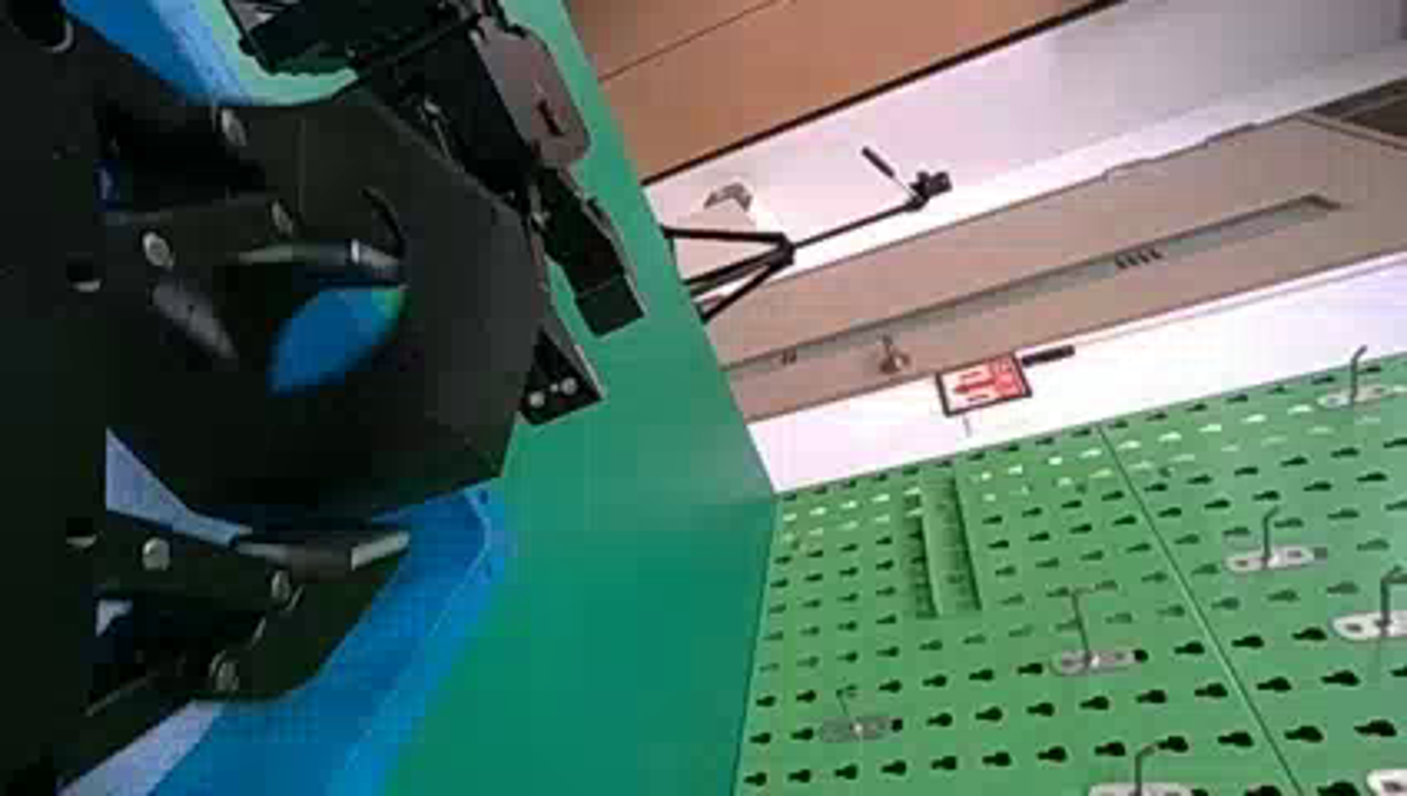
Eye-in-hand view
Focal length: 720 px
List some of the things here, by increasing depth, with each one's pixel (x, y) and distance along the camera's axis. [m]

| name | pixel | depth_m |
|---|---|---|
| metal pegboard hook | [1083, 661] | 0.733 |
| metal pegboard hook | [1269, 558] | 0.749 |
| metal pegboard hook | [847, 728] | 0.775 |
| green pegboard | [1033, 615] | 0.803 |
| red and white sign | [993, 383] | 1.458 |

